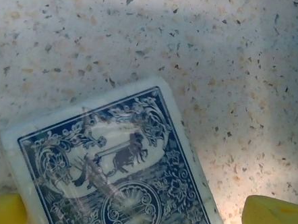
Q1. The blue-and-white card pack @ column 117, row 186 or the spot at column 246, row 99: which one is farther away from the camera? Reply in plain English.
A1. That's the spot at column 246, row 99.

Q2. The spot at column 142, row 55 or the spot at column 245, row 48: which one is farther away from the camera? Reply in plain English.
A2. That's the spot at column 245, row 48.

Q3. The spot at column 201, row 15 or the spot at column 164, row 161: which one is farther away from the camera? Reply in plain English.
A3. That's the spot at column 201, row 15.

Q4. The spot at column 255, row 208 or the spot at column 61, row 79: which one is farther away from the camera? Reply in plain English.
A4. That's the spot at column 61, row 79.

